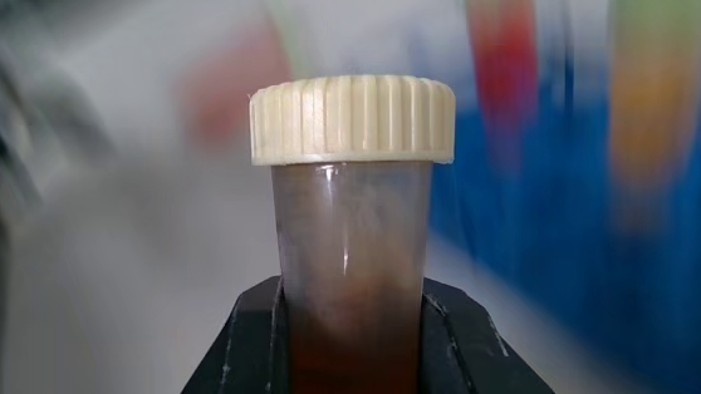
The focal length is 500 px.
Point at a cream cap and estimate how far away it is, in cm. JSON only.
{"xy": [343, 118], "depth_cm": 7.0}
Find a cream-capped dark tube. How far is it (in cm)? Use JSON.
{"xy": [359, 141], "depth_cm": 7.1}
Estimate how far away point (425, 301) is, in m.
0.08
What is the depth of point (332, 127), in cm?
7.1
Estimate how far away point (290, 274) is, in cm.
8.1
